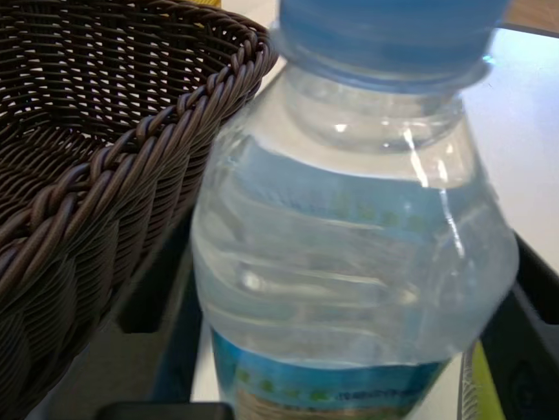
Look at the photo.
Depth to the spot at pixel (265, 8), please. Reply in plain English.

About 55.9 cm from the camera.

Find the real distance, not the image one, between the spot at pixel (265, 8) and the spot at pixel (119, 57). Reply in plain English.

Close to 33.2 cm.

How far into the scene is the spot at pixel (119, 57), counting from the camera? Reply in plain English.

Maybe 28.6 cm.

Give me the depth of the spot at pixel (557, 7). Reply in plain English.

227.6 cm or so.

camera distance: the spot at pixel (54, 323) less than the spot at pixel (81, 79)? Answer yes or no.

Yes.

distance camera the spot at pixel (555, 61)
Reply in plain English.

Maybe 49.2 cm.

